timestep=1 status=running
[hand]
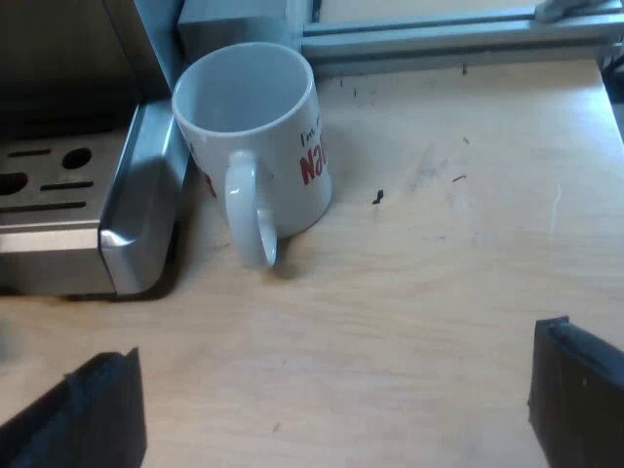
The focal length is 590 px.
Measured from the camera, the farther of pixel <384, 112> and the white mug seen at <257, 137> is pixel <384, 112>.
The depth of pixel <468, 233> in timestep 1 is 37.3 centimeters.
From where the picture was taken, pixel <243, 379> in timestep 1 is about 33.3 centimeters away.
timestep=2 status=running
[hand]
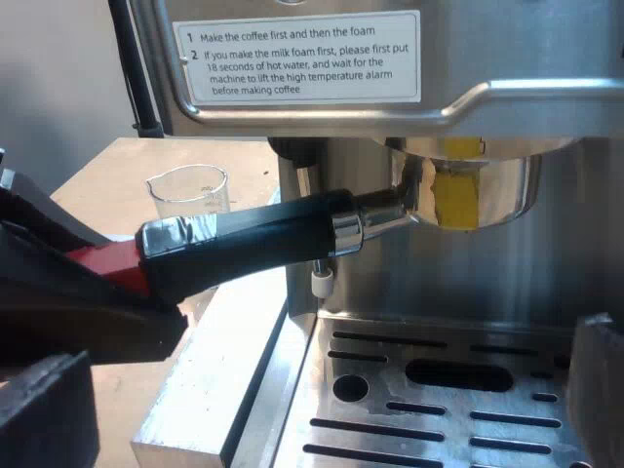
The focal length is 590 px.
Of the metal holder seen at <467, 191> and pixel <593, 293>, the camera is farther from pixel <593, 293>.
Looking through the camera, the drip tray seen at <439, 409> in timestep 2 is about 30.4 centimeters away.
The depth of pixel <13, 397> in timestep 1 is 34.5 centimeters.
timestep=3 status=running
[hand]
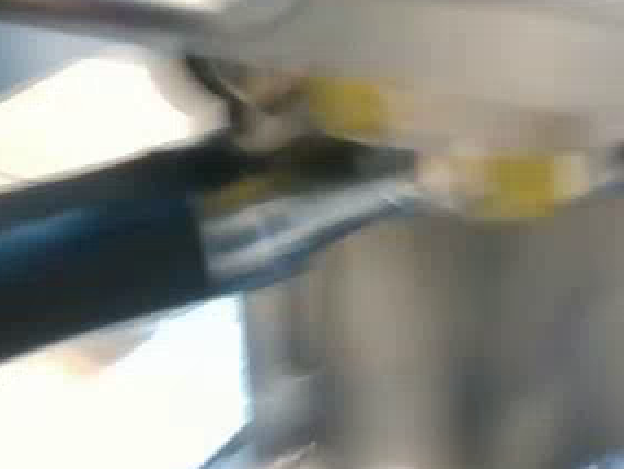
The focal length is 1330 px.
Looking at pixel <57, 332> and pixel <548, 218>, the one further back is pixel <548, 218>.
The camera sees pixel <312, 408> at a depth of 35.2 centimeters.
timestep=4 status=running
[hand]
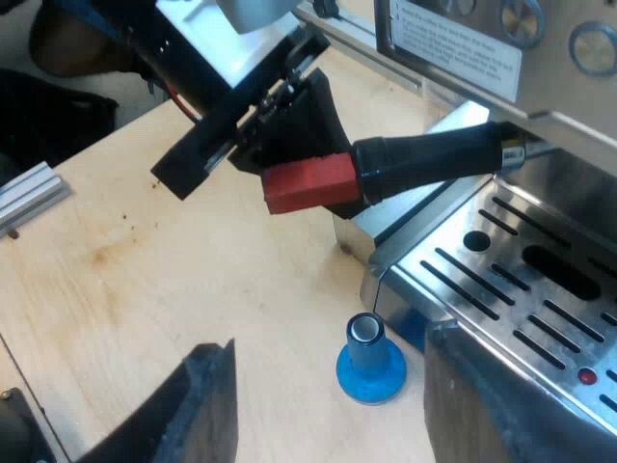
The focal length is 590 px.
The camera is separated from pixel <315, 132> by 31.0 centimeters.
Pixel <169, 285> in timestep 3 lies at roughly 22.6 centimeters from the camera.
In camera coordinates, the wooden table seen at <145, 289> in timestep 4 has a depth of 50.8 centimeters.
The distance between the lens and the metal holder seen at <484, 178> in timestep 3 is 22.4 centimeters.
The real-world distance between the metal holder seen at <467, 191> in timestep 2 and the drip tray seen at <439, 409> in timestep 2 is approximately 13.5 centimeters.
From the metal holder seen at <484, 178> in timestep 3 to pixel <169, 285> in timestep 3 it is 5.6 centimeters.
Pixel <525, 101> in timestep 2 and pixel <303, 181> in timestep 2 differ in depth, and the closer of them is pixel <525, 101> in timestep 2.
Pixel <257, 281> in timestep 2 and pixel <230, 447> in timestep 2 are 13.3 centimeters apart.
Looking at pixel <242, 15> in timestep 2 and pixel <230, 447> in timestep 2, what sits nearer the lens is pixel <242, 15> in timestep 2.
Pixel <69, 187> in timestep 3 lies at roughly 22.5 centimeters from the camera.
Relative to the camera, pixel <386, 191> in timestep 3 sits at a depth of 23.7 centimeters.
